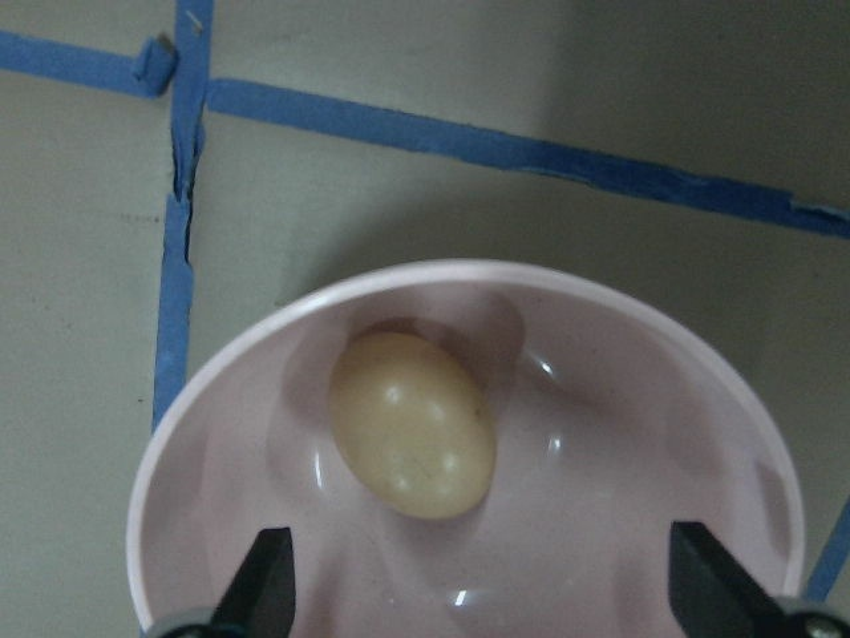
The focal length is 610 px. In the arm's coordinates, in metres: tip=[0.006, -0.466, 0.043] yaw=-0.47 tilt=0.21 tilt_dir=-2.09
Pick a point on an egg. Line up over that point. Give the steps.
Egg: at (415, 435)
Where the gripper would land: (472, 508)
Offset right in the image: about -0.016 m
Offset up in the image: about 0.022 m
Image right, in the arm's axes = (cos(yaw), sin(yaw)) = (cos(-0.47), sin(-0.47)) = (0.892, -0.453)
Image up, in the arm's axes = (-sin(yaw), cos(yaw)) = (0.453, 0.892)
Move = offset right * image right + offset up * image up = -0.016 * (0.892, -0.453) + 0.022 * (0.453, 0.892) = (-0.004, 0.027) m
Goal = tip + move = (0.006, -0.466) + (-0.004, 0.027) = (0.002, -0.439) m
Length of the move = sqrt((-0.004)^2 + 0.027^2) = 0.027 m
Already lined up (within 0.02 m)? 0.027 >= 0.02, so no
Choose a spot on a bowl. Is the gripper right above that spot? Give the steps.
Bowl: at (630, 431)
Where the gripper would land: (472, 508)
Offset right in the image: about 0.046 m
Offset up in the image: about 0.018 m
Image right, in the arm's axes = (cos(yaw), sin(yaw)) = (cos(-0.47), sin(-0.47)) = (0.892, -0.453)
Image up, in the arm's axes = (-sin(yaw), cos(yaw)) = (0.453, 0.892)
Move = offset right * image right + offset up * image up = 0.046 * (0.892, -0.453) + 0.018 * (0.453, 0.892) = (0.049, -0.005) m
Goal = tip + move = (0.006, -0.466) + (0.049, -0.005) = (0.055, -0.471) m
Length of the move = sqrt(0.049^2 + (-0.005)^2) = 0.049 m
Lined up (within 0.02 m)? 0.049 >= 0.02, so no
